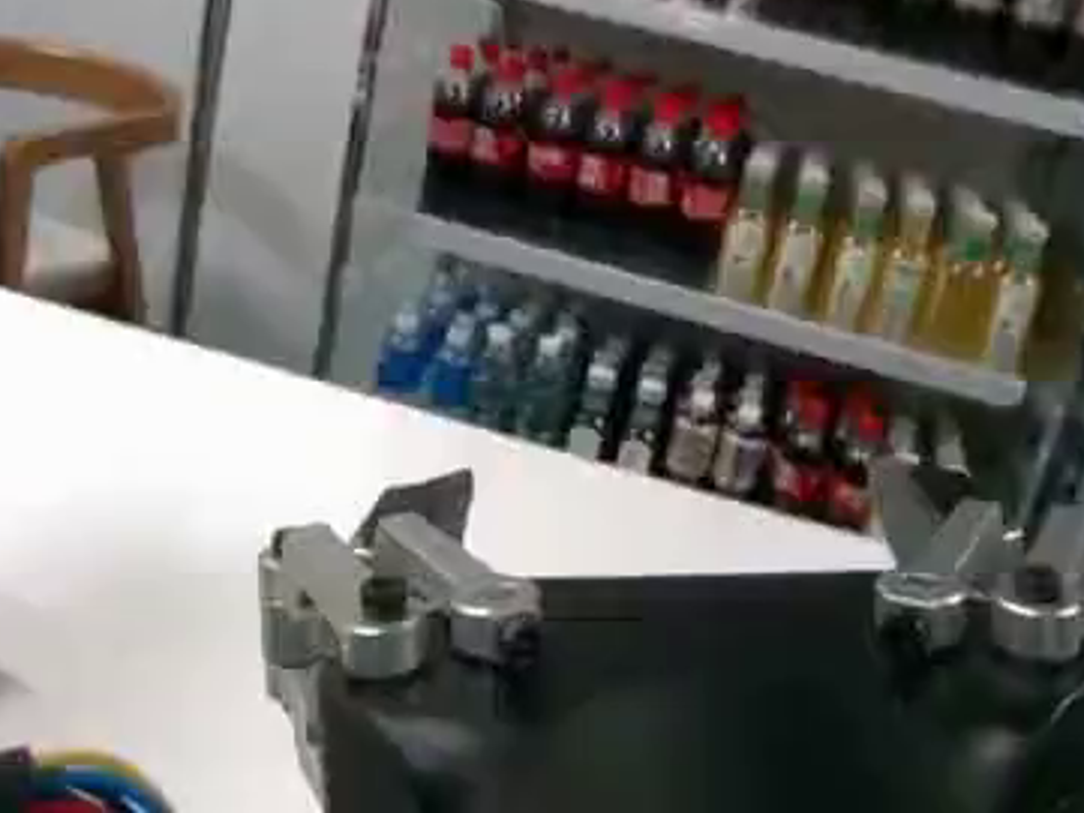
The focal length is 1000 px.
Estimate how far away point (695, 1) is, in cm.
130.4
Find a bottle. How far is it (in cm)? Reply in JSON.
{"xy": [800, 244], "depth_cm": 132.6}
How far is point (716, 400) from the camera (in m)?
1.416
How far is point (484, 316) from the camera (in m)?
1.511
